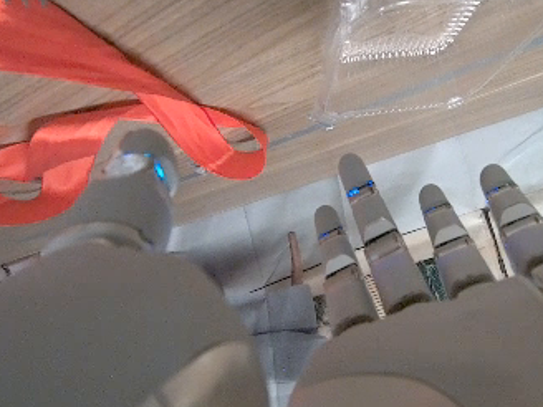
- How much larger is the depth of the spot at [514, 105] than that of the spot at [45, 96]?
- 7.0 inches behind.
